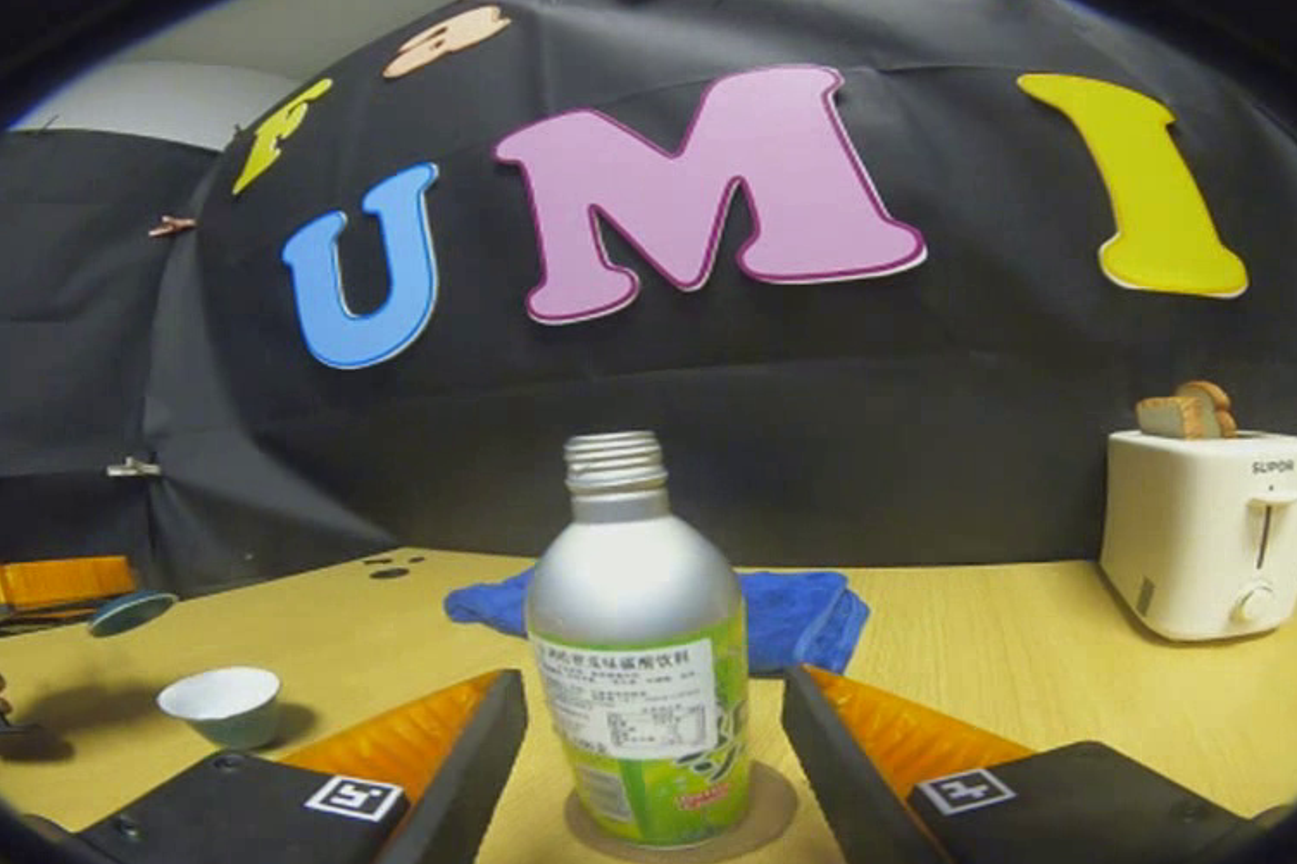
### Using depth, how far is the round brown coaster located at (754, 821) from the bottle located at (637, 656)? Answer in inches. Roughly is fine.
5in

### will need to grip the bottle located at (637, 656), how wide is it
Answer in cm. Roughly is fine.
7cm

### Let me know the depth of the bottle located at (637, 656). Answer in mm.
144mm

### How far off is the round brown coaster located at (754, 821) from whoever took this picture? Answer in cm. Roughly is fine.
19cm

